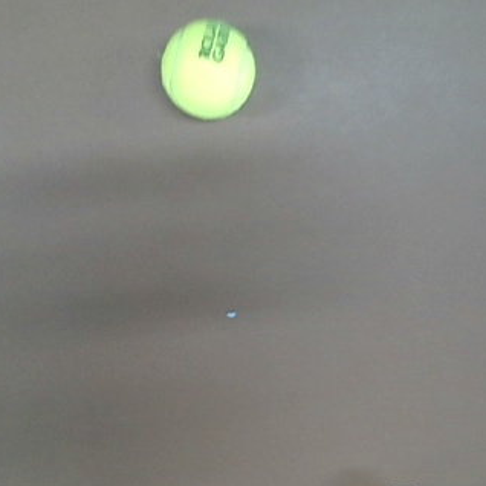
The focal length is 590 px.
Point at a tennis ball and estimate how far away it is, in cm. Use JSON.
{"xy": [208, 58], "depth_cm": 40.0}
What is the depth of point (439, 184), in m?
0.482
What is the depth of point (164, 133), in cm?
47.5
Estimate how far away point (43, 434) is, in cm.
54.7
